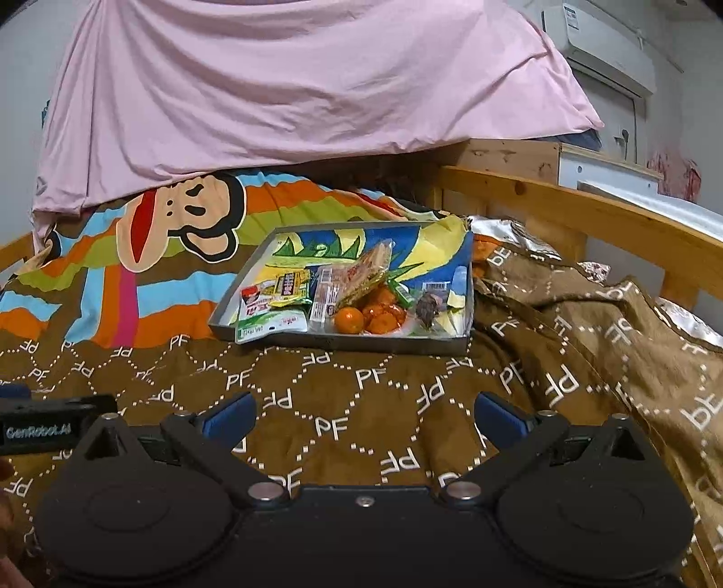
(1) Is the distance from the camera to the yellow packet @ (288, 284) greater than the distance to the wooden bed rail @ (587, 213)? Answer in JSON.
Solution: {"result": true}
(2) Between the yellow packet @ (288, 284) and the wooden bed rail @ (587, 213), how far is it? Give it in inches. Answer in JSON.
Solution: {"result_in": 16.8}
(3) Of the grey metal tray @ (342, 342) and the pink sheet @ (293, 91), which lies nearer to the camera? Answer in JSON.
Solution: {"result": "grey metal tray"}
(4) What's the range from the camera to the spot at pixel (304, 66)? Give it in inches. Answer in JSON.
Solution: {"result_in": 23.8}
